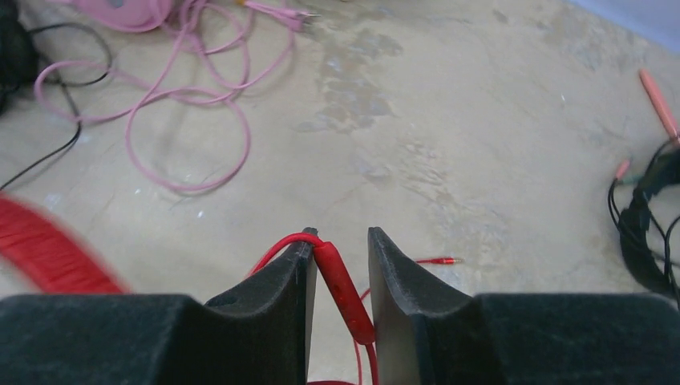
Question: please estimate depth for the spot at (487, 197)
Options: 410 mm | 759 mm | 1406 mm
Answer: 410 mm

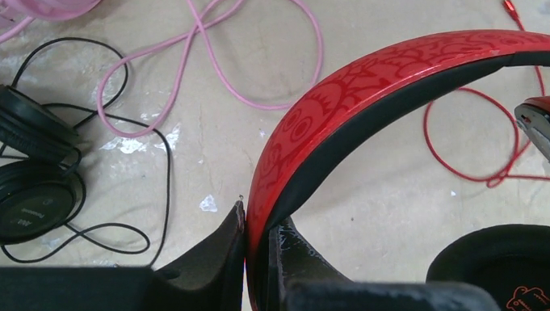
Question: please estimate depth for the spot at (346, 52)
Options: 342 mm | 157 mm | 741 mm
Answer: 342 mm

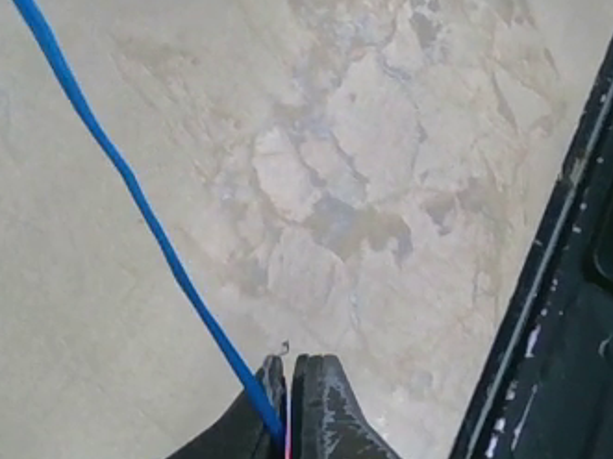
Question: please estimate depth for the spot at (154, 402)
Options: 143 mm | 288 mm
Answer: 288 mm

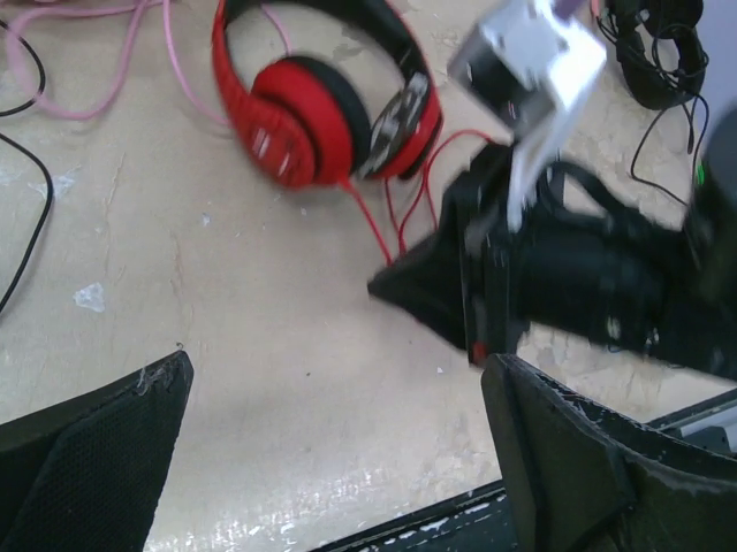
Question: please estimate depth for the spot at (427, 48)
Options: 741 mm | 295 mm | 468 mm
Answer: 468 mm

